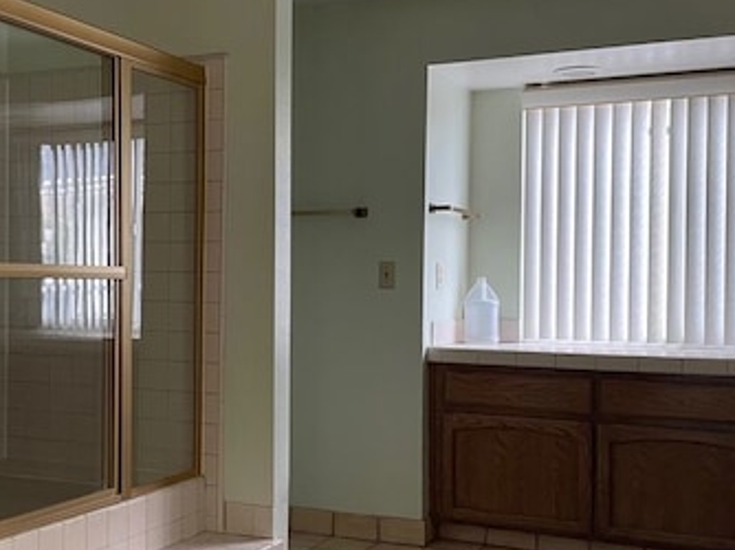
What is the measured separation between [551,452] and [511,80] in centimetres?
163

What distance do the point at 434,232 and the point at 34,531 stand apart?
7.43 ft

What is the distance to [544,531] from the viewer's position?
14.2ft

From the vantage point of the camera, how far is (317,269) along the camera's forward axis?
4.53 meters

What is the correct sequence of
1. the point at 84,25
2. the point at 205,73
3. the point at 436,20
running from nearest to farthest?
the point at 84,25, the point at 205,73, the point at 436,20

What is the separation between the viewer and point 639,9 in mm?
4107

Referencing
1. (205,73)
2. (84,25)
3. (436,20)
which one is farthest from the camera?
(436,20)

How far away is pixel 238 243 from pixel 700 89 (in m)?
2.12

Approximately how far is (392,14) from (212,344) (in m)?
1.65

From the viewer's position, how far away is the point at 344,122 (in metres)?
4.53

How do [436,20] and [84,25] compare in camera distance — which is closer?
[84,25]

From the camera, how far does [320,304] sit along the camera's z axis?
4.54 meters

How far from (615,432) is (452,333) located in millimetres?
919

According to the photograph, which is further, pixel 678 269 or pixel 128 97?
pixel 678 269

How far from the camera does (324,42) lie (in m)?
4.56

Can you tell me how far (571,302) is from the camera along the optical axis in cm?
485

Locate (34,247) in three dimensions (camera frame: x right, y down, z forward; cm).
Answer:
(-100, -8, 311)

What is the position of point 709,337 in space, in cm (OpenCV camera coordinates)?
(139, 26, 458)

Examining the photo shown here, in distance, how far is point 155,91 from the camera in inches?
138

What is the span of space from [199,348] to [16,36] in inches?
50.1

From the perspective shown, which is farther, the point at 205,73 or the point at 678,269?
the point at 678,269

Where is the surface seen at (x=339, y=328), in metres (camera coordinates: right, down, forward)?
(-0.12, 0.23, 4.50)

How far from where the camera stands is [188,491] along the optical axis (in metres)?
3.58
